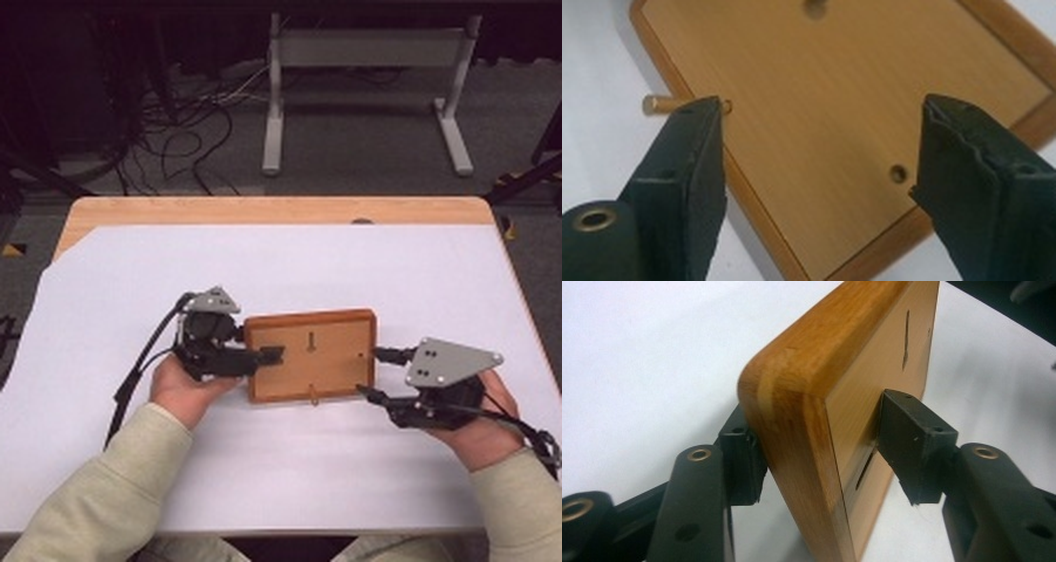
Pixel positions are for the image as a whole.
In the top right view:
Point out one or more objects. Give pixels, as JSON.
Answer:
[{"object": "small peg", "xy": [654, 103]}]

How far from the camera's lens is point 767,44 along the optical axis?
19.2 centimetres

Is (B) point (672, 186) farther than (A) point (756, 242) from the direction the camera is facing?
No

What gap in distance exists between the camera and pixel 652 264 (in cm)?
7.1

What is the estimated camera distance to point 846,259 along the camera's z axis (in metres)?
0.177

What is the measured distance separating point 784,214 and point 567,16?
0.154 m

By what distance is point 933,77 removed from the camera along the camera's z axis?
0.157 meters

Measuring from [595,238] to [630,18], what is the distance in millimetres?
201

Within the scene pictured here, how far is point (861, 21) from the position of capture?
0.170 m

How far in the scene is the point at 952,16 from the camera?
15.3 centimetres

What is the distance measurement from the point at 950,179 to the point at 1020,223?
17 mm

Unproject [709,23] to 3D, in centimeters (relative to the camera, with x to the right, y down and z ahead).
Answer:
(-4.5, -5.3, 20.7)

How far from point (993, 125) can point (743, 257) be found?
5.07 inches

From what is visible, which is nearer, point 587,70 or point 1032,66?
point 1032,66

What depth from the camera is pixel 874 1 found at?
0.167 m

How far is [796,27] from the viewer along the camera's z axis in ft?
0.604

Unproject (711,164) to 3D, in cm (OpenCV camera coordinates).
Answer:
(-1.7, 0.4, 8.3)

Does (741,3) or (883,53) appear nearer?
(883,53)
